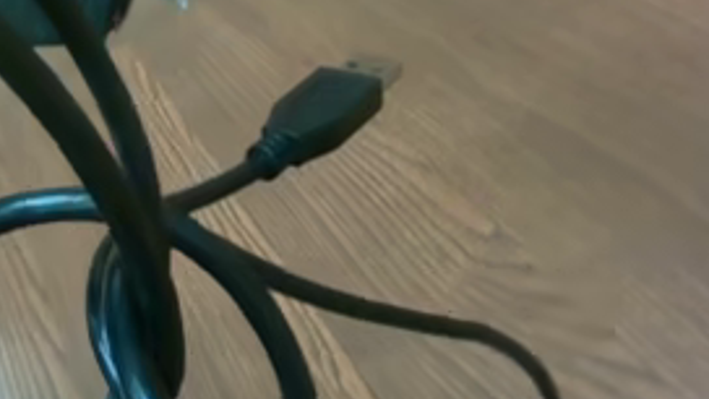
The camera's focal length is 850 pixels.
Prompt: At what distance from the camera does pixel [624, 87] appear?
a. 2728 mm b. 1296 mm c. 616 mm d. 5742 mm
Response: c.

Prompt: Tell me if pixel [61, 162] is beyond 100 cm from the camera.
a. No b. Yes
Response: a.

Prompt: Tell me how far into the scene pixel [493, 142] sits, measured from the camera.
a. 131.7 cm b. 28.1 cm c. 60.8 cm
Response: c.

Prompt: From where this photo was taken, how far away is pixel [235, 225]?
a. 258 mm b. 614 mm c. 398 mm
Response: b.

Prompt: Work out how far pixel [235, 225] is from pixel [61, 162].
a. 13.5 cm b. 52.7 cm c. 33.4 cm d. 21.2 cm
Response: d.

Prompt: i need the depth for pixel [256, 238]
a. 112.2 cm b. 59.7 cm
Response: b.

